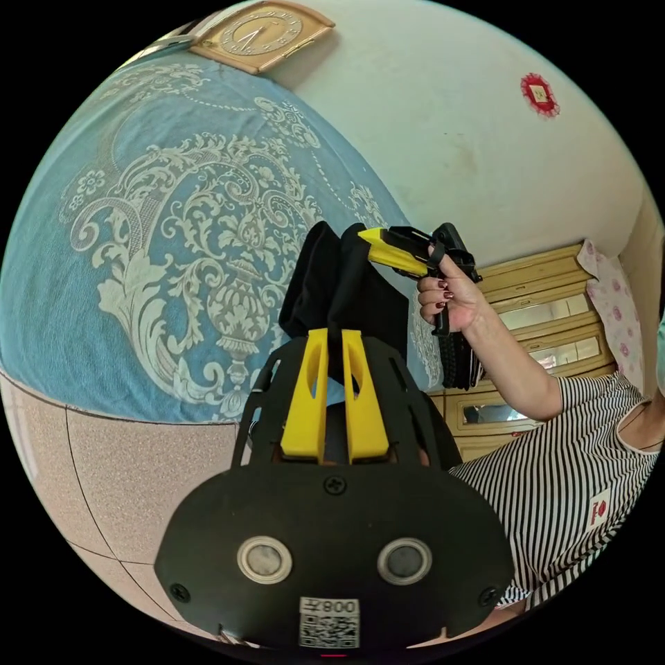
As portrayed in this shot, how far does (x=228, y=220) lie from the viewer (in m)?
0.241

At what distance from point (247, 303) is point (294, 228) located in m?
0.204

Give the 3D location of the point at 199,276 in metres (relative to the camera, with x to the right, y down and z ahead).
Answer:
(-0.173, -0.079, 0.203)

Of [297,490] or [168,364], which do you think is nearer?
[297,490]

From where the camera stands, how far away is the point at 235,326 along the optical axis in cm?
23.4

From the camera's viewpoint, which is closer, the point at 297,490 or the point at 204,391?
the point at 297,490

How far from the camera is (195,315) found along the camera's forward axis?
0.194 m

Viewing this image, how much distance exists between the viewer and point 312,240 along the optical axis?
35.5 cm

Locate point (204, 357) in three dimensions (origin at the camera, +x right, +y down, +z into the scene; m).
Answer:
(-0.152, 0.021, 0.194)

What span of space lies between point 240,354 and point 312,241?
25.6 centimetres

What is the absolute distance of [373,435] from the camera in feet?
0.218

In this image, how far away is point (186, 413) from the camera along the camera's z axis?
0.594 ft

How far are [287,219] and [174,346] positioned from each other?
315 millimetres

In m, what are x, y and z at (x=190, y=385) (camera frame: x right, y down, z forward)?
(-0.164, 0.052, 0.179)

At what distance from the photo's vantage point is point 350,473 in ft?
0.165

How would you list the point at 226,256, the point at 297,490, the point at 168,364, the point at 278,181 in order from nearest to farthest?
the point at 297,490, the point at 168,364, the point at 226,256, the point at 278,181

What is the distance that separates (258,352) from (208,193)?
0.266m

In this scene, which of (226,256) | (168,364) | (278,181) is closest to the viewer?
(168,364)

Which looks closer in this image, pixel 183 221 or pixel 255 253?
pixel 183 221

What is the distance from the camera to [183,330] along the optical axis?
0.590ft

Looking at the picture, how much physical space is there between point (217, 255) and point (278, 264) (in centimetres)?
10.9

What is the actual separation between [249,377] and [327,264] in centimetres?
24.1

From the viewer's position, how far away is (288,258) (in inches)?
13.00
